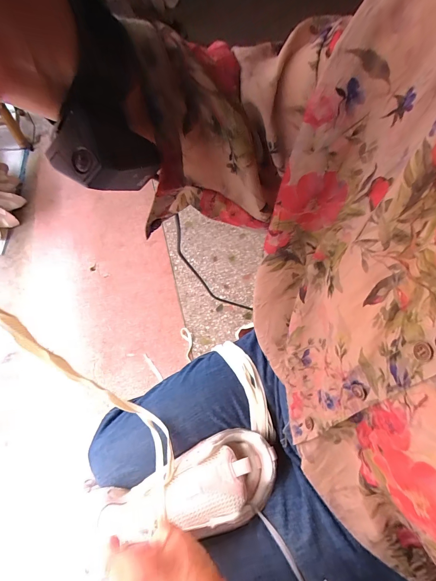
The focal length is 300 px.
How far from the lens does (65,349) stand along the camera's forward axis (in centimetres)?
93.1

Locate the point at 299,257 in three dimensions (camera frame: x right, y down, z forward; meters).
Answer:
(0.077, -0.031, 0.281)

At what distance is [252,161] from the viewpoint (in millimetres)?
230

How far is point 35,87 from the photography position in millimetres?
136

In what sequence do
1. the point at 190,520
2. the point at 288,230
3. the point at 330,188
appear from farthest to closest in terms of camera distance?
the point at 190,520
the point at 288,230
the point at 330,188

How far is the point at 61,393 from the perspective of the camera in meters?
0.851

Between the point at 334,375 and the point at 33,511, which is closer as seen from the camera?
the point at 334,375

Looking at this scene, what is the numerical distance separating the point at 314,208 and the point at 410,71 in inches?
3.96

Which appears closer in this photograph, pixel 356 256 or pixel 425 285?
pixel 425 285

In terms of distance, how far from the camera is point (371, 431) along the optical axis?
0.726 feet

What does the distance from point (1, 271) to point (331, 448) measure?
1.244m

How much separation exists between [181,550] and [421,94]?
39.1 centimetres

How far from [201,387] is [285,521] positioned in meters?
0.180

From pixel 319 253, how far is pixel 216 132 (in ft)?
0.412

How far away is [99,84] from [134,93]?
1.9cm

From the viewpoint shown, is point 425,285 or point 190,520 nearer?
point 425,285

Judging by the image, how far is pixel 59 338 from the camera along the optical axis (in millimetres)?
959

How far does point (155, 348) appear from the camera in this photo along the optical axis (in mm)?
937

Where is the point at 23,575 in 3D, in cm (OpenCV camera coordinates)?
(-45.6, 66.7, 69.1)

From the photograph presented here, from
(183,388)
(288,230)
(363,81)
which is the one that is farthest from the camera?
(183,388)

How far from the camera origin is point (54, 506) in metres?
0.763

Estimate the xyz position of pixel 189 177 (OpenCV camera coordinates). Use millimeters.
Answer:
(-22, -87, 228)

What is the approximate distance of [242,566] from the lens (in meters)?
0.313
